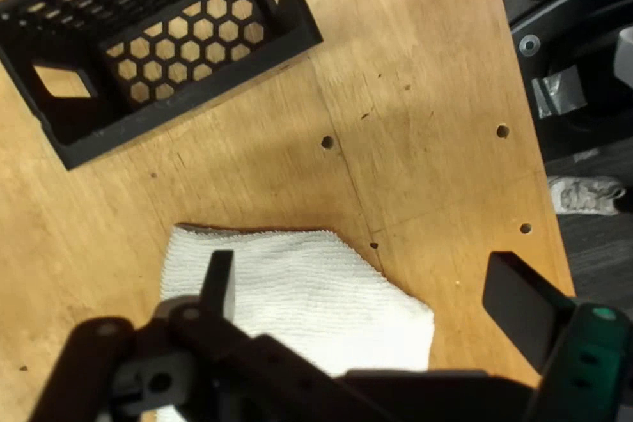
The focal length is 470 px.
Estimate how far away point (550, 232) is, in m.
0.374
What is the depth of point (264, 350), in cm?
9.3
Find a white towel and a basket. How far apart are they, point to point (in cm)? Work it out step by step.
White towel: pixel (314, 298), depth: about 36.1 cm
Basket: pixel (153, 36), depth: about 33.5 cm
Gap in the image plane: about 22.6 cm
Depth gap = 36.1 - 33.5 = 2.6 cm
Total distance = sqrt(gap in the image plane^2 + depth gap^2) = sqrt(22.6^2 + 2.6^2) = 22.7 cm
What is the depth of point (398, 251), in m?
0.375
